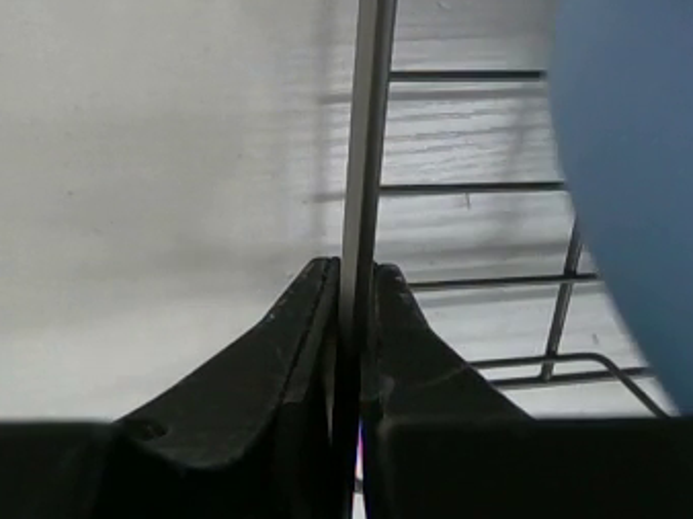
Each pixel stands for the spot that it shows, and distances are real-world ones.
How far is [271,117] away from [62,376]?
104 millimetres

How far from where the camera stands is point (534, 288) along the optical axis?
0.853 ft

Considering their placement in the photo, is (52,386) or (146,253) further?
(52,386)

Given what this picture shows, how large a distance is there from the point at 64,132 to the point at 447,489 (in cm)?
18.7

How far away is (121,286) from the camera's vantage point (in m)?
0.230

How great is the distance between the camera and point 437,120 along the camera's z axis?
216 millimetres

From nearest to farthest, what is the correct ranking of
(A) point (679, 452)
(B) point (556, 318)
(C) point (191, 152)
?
1. (A) point (679, 452)
2. (C) point (191, 152)
3. (B) point (556, 318)

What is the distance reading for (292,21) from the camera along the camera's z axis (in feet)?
0.632

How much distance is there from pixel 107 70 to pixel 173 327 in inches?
3.24

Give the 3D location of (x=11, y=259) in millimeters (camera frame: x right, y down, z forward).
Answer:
(-90, 0, 219)

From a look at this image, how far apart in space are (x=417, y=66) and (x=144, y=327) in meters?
0.110

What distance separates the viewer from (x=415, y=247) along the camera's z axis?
0.241 m

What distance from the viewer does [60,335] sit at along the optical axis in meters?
0.237

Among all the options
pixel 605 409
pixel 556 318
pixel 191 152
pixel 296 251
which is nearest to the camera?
pixel 191 152

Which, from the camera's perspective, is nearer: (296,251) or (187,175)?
(187,175)

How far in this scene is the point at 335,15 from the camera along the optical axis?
0.633 feet

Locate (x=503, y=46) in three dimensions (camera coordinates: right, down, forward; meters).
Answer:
(0.041, -0.056, 0.206)

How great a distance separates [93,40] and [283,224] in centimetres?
7.2

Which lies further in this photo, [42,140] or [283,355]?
[42,140]

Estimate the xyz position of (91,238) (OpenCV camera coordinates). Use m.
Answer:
(-0.069, -0.006, 0.219)

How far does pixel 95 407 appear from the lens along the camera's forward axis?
25.5 centimetres

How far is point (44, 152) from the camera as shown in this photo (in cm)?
20.2

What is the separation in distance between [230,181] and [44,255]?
0.054m
